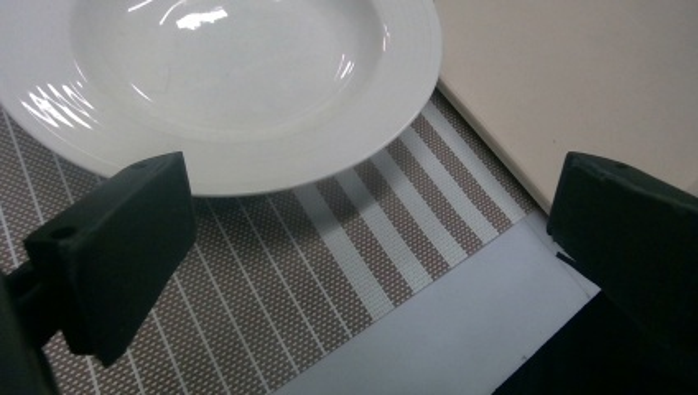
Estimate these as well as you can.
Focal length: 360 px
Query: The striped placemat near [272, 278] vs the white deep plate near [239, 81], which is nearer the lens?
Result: the striped placemat
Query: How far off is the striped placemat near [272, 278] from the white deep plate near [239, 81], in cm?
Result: 10.7 cm
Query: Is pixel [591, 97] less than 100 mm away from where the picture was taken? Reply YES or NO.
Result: NO
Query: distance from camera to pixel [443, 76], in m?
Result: 0.213 m
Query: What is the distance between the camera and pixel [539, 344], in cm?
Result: 16.1 cm
